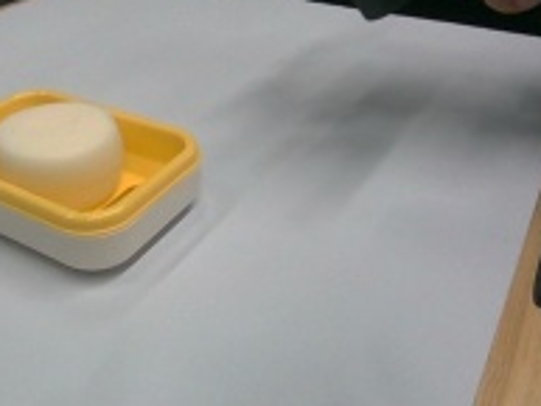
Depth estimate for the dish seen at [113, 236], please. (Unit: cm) About 26.1cm.
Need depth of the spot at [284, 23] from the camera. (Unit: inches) About 22.6in.
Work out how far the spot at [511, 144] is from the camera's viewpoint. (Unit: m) About 0.402m.
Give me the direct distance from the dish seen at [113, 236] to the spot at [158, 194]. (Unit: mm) About 32mm.
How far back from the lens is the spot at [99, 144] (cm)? About 28.7cm.
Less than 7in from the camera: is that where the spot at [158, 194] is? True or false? False.
